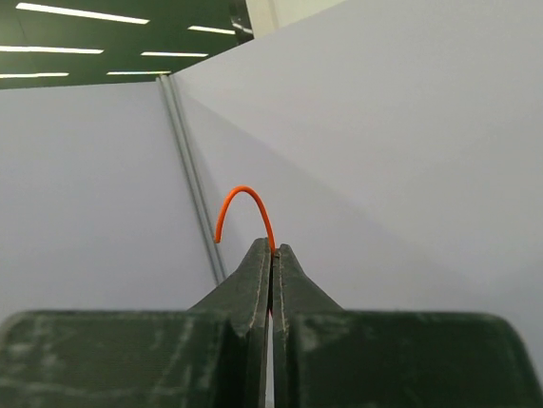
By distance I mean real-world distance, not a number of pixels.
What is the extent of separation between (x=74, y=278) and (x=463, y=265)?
2.389 ft

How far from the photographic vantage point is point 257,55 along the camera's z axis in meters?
0.770

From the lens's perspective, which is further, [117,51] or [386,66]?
[117,51]

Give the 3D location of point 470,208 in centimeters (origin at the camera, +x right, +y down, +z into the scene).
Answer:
(33.1, 0.8, 61.1)

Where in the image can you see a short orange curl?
(242, 189)

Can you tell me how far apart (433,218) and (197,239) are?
1.905ft

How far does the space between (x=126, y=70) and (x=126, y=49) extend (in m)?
0.157

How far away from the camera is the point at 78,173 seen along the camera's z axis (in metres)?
0.750

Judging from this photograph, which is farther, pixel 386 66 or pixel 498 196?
pixel 386 66

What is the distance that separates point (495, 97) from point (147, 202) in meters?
0.717

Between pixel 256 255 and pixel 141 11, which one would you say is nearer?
pixel 256 255

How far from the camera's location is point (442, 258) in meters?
0.663

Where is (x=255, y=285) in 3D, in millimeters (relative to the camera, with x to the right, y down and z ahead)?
(-4, 21, 96)

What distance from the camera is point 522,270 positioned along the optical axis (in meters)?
0.592

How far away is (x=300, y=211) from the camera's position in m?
0.818

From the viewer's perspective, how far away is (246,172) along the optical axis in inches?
34.48

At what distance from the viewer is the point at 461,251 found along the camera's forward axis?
63.9 centimetres

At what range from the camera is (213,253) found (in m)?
0.998
